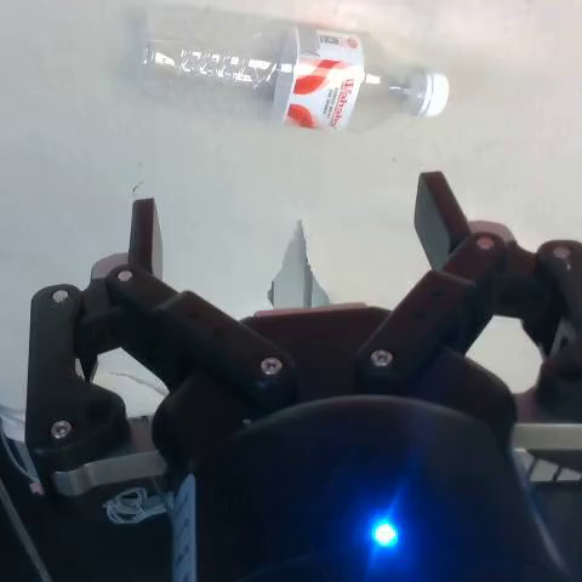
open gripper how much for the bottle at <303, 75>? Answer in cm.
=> 7.0 centimetres
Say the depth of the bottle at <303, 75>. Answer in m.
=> 0.518 metres
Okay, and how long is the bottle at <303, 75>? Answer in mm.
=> 229 millimetres
